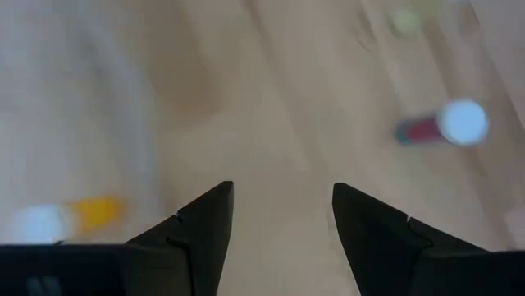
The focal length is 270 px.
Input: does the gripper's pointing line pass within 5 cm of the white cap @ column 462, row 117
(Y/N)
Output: N
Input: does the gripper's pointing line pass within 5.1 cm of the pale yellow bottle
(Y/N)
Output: N
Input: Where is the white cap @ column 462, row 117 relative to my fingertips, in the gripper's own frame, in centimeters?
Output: right by 10.8 cm, up by 2.0 cm and forward by 5.8 cm
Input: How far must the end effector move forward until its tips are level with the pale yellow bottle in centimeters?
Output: 1.9 cm
